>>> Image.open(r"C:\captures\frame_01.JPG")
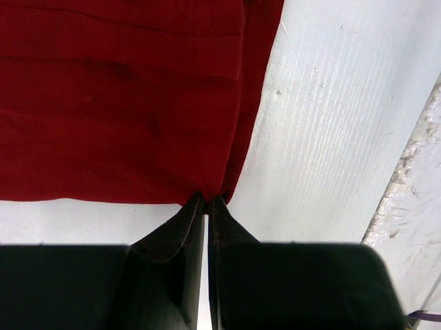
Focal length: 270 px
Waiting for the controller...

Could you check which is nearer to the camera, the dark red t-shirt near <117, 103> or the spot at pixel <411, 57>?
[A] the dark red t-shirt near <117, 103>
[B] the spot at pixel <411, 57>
A
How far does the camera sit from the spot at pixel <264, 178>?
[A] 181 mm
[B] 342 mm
A
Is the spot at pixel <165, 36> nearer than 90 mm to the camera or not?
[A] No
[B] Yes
A
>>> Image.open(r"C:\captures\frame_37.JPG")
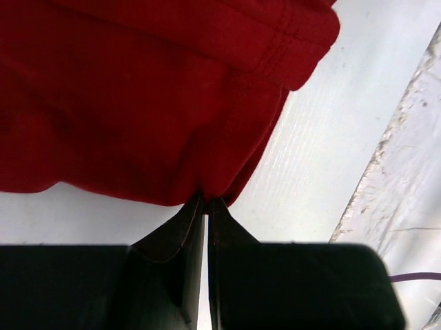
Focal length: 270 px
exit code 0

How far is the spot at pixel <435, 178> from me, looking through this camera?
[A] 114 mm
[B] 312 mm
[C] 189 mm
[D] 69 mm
B
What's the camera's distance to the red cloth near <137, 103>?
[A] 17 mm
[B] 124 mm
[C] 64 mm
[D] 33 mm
B
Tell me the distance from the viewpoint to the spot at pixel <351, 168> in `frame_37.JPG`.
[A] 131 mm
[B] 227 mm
B
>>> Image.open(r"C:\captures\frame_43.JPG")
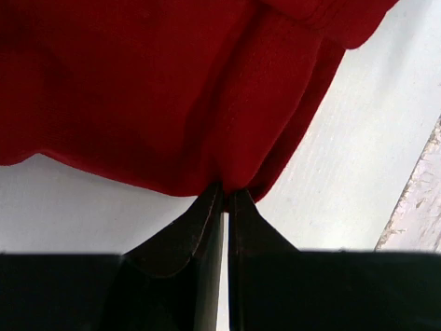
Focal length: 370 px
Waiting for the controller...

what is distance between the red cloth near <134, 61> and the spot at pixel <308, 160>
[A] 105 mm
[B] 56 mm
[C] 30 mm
A
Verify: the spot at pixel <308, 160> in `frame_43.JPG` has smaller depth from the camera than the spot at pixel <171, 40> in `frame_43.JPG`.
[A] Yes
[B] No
B
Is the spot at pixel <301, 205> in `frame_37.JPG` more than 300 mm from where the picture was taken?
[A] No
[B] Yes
A
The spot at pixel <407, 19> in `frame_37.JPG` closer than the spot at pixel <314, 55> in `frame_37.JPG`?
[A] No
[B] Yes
A
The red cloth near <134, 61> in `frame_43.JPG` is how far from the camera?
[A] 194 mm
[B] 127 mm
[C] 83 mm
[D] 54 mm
B
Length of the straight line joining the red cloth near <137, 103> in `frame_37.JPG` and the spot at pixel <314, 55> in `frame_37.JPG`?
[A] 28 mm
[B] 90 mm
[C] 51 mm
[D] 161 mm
B
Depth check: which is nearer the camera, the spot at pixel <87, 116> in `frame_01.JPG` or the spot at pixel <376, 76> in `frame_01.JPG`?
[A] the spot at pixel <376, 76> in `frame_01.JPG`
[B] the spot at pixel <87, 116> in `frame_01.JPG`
B
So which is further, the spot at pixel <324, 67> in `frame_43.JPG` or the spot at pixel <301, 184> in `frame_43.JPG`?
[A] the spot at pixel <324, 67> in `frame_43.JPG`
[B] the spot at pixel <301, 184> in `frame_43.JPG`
B
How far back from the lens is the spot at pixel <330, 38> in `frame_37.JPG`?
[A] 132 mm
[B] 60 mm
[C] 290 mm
A
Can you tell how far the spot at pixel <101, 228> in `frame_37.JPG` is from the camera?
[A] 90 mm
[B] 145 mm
B
